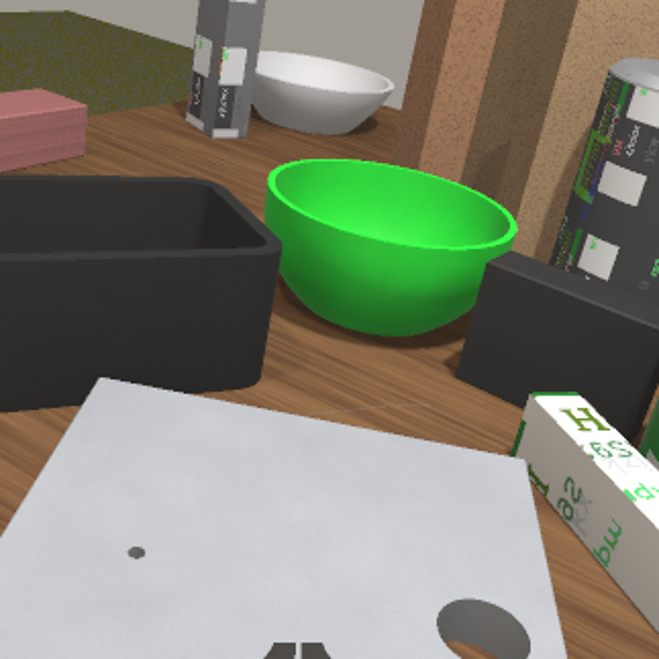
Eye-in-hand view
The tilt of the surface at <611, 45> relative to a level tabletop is 90 deg.
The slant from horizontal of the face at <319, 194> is 81 deg.
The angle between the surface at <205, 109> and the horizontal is 89 deg.
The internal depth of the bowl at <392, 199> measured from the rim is 4.0 cm.
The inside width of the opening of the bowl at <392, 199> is 9.6 cm.
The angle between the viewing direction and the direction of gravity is 64 deg.
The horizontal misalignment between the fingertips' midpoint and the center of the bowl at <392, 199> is 23.1 cm.
